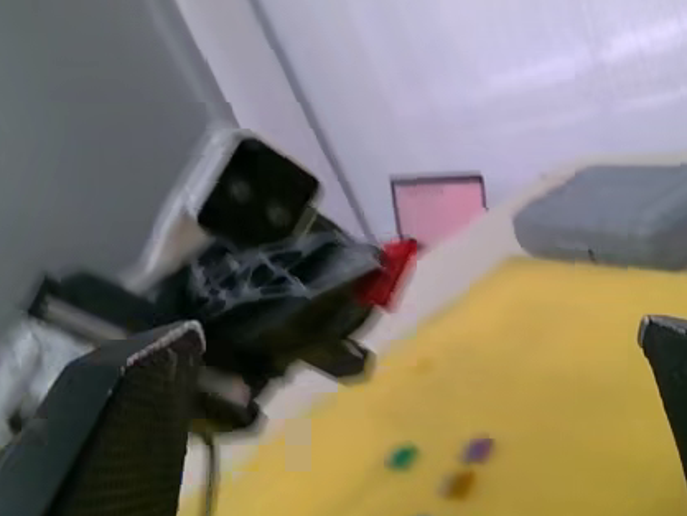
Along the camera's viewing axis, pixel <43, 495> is 2.3in out.
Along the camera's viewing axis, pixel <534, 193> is 31.4in out.
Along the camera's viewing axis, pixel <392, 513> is 14.2in out.
